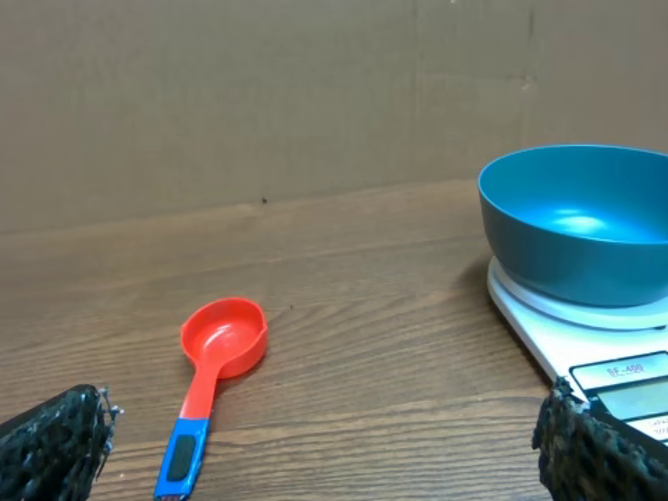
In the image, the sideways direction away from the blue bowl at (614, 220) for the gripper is left.
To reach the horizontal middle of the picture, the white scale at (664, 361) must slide left.
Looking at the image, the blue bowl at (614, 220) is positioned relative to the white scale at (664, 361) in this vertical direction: up.
